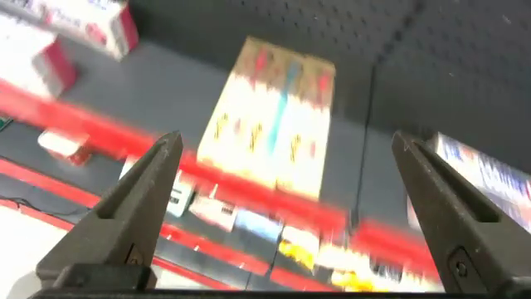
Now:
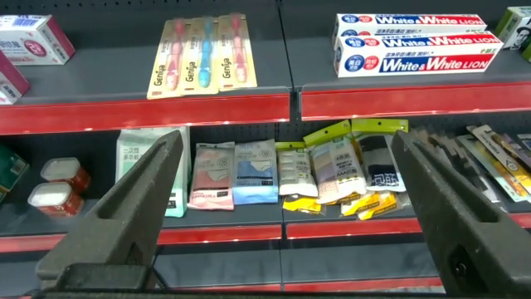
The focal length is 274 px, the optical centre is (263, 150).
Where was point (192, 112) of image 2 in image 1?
[238, 192]
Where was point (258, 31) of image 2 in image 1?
[342, 104]
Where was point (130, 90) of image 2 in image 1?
[182, 136]
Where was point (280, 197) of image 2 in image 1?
[279, 238]
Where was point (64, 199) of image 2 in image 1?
[72, 153]
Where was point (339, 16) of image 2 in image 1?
[442, 144]
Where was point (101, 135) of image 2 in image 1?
hidden
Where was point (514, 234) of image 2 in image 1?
on the gripper
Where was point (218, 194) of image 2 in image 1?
[222, 210]
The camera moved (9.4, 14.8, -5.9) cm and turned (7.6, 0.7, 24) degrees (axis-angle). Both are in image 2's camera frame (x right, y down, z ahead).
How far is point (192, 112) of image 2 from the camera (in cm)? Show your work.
Match in image 1: (238, 192)
Lens distortion: small
With the camera's turn undone = (238, 192) rotated by (-7.6, -0.7, -24) degrees = (261, 237)
Parallax in y = 237 - 112 = 125 px
Pixels from centre = 237 - 150 = 87 px
Depth = (focal length · move down - pixels from centre · move ahead) / parallax = (274 · 14.8 - 87 · (-5.9)) / 125 = (4055.2 - (-513.3)) / 125 = 4568.5 / 125 = 36.5 cm
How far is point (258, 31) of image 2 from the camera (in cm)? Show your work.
Match in image 1: (342, 104)
Lens distortion: small
With the camera's turn undone = (342, 104) rotated by (-7.6, -0.7, -24) degrees = (319, 113)
Parallax in y = 113 - 31 = 82 px
Pixels from centre = 113 - 150 = -37 px
Depth = (focal length · move down - pixels from centre · move ahead) / parallax = (274 · 14.8 - (-37) · (-5.9)) / 82 = (4055.2 - 218.3) / 82 = 3836.9 / 82 = 46.8 cm
